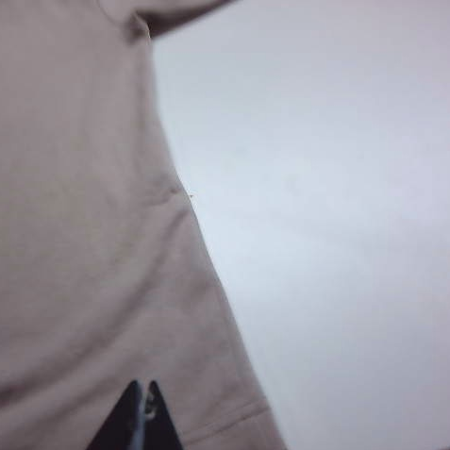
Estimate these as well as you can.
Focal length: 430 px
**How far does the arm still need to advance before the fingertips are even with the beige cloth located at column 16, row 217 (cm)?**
20.9

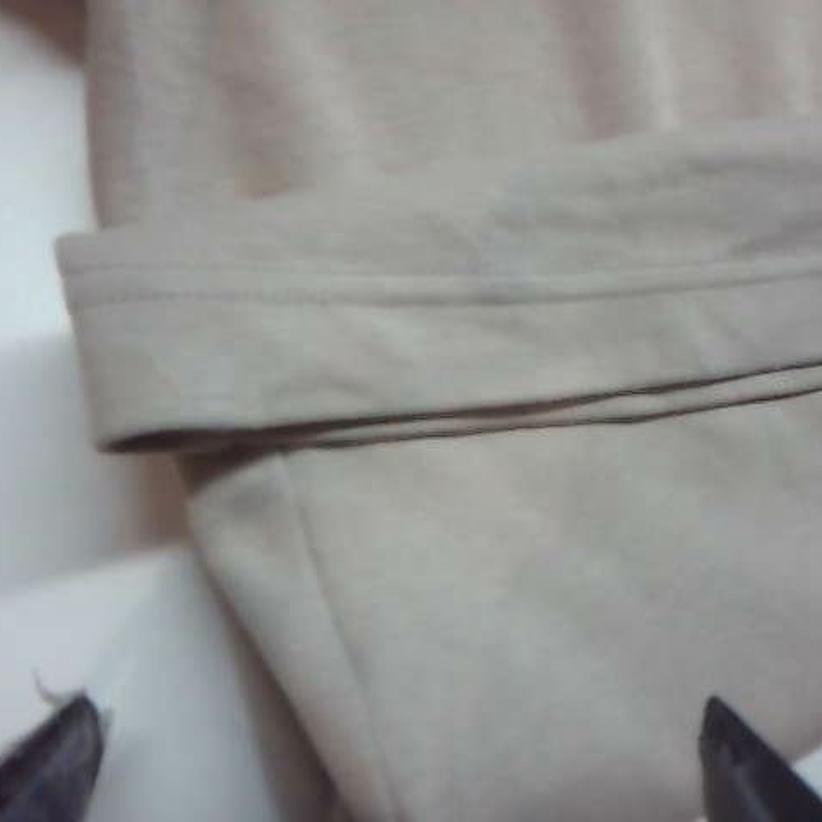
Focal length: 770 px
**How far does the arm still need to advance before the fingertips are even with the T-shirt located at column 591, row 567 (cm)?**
5.1

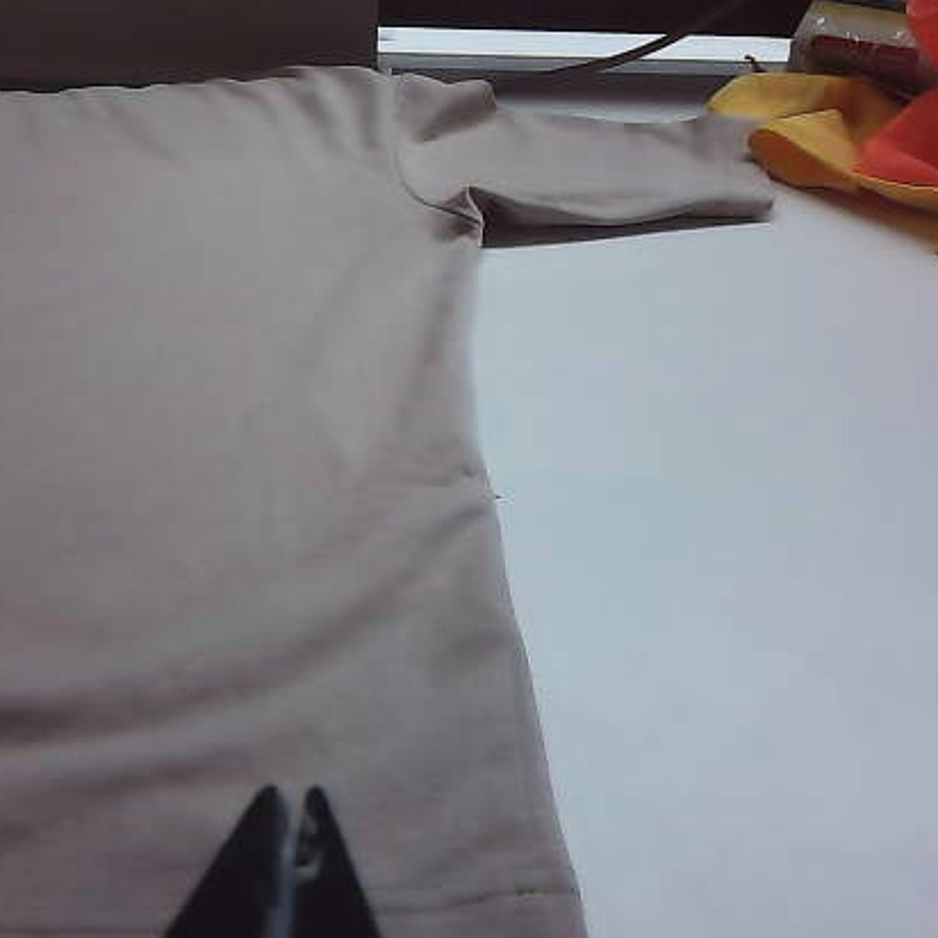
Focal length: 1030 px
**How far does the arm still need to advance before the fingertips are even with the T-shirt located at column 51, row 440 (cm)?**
24.3

